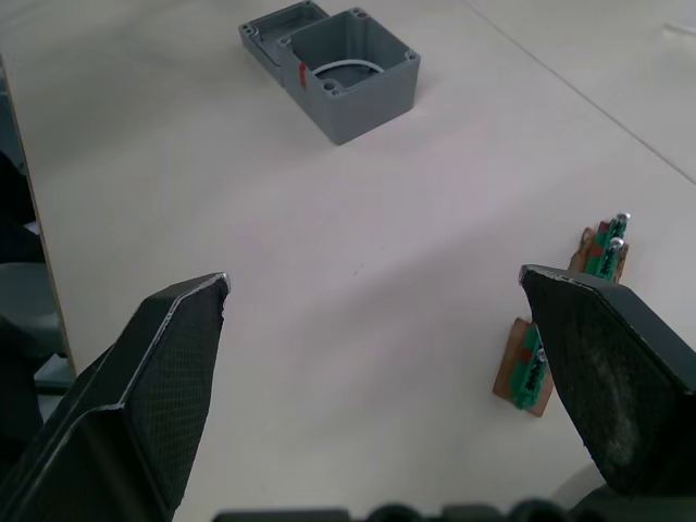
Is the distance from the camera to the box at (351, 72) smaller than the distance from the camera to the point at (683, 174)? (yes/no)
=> No
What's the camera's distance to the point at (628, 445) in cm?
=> 7 centimetres
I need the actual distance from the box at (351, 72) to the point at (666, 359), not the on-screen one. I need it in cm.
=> 32 centimetres
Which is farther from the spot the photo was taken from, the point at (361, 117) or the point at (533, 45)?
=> The point at (533, 45)
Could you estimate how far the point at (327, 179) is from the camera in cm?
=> 28 centimetres
